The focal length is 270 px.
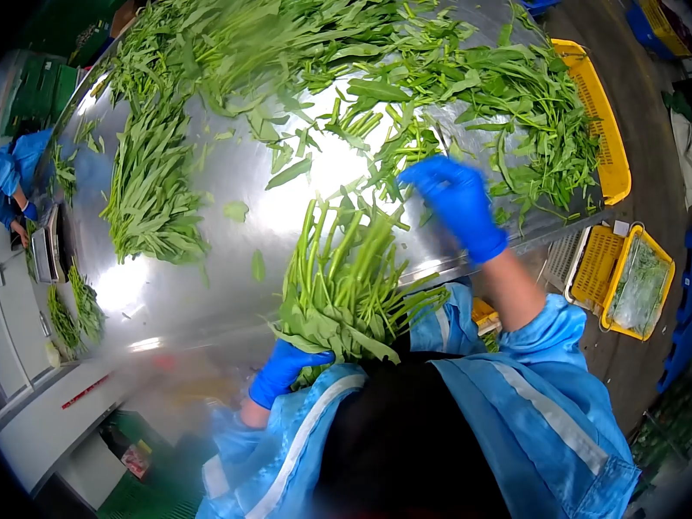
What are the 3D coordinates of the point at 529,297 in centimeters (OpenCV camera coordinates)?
(21.6, 4.7, 25.8)

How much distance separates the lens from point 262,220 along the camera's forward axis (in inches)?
19.70

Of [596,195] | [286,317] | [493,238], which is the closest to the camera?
[493,238]

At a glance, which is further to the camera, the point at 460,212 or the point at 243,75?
the point at 243,75

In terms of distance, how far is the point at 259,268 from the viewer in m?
0.527

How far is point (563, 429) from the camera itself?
4.64 inches

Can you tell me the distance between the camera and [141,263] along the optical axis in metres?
0.591

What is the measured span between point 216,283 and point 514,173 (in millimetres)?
666

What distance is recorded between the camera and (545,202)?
0.424 meters

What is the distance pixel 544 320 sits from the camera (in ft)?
0.811

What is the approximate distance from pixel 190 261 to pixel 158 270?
0.457ft

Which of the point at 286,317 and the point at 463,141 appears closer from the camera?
the point at 286,317

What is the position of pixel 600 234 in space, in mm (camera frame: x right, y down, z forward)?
(1095, -102, 753)

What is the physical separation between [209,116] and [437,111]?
1.577 ft

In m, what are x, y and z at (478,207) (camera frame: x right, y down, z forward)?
(0.147, -0.058, 0.267)

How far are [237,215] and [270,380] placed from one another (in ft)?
1.084

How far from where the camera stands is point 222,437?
0.978ft

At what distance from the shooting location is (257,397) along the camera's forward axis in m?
0.334

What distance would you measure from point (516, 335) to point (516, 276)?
0.078 m

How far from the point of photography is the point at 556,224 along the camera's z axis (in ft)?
1.418

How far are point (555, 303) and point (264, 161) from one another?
0.536 meters

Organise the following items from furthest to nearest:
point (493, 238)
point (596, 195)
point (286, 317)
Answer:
point (596, 195), point (286, 317), point (493, 238)

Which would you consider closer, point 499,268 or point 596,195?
point 499,268
